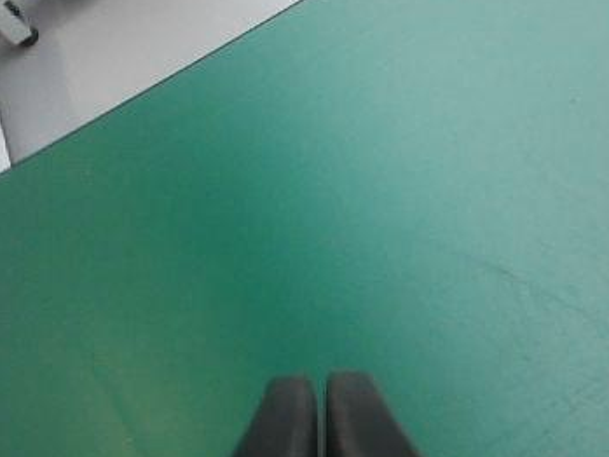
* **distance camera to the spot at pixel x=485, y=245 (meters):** 0.46
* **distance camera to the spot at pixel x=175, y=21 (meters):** 1.72
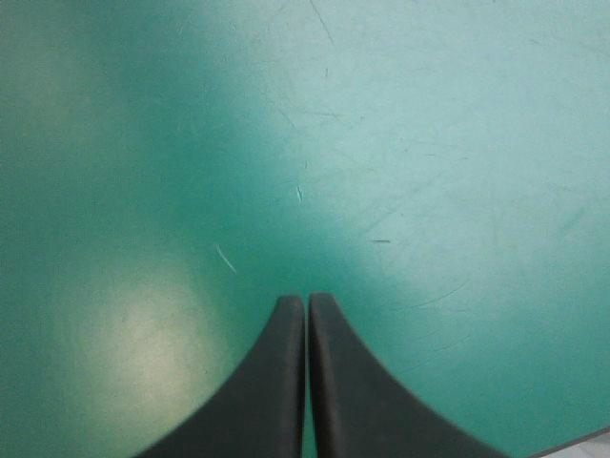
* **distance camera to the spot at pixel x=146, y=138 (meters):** 0.27
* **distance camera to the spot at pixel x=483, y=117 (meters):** 0.25
